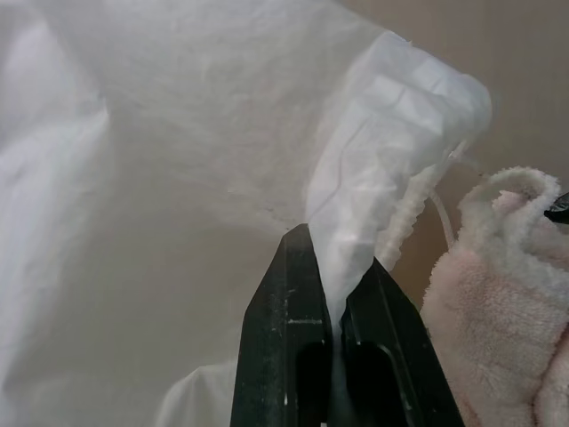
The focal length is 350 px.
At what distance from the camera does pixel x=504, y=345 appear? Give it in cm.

10.9 centimeters

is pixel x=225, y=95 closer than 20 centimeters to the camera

Yes

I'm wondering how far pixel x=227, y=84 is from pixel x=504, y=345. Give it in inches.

4.8 inches

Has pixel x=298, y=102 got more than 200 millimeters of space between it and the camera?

No

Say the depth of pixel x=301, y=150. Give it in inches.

4.5 inches

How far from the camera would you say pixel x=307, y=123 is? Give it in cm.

11.4 centimeters

